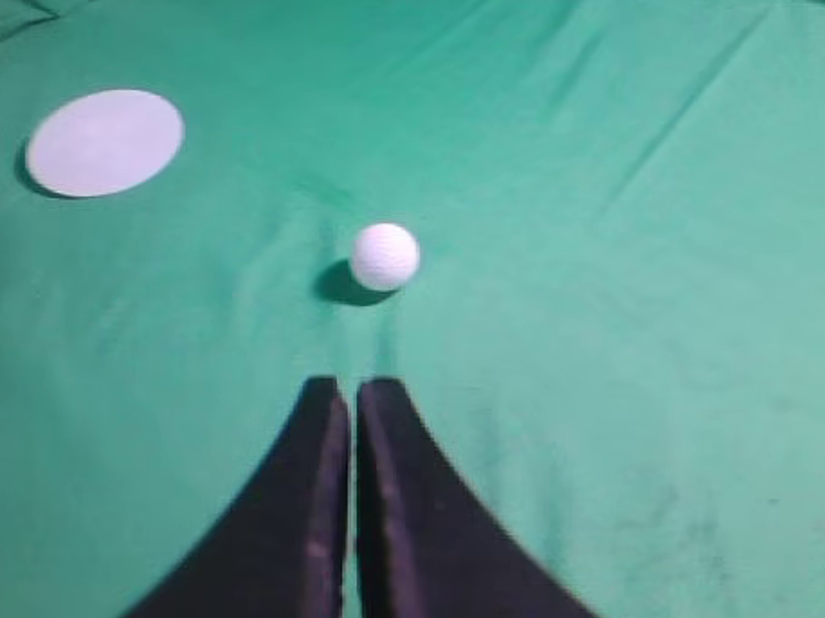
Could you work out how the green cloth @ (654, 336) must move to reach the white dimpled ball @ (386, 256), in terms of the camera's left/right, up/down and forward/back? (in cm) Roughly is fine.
14 cm left, 4 cm up, 3 cm forward.

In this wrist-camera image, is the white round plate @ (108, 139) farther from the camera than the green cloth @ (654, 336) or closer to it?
Farther.

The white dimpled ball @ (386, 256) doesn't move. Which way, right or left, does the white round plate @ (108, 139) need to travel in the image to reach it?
Right.

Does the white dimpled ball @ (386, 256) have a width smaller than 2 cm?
Nope.

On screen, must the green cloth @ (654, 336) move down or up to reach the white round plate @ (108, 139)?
Up.

